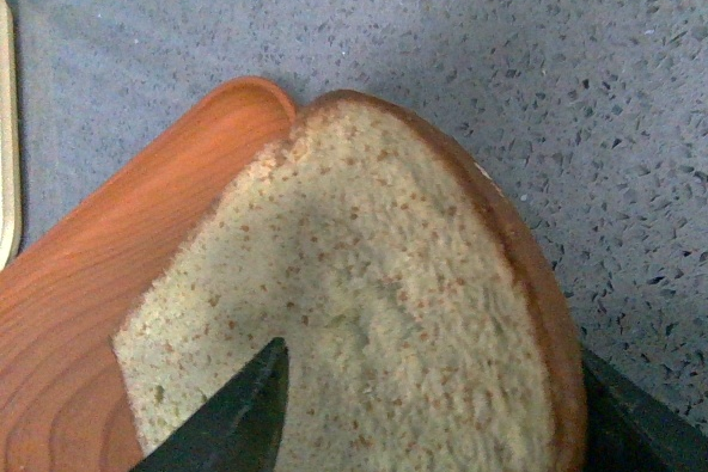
| tool tip to the brown wooden tray at pixel (69,290) (meters) | 0.21 |
| range to the pale yellow bear-print tray at pixel (8,132) from gripper tips (meters) | 0.33 |
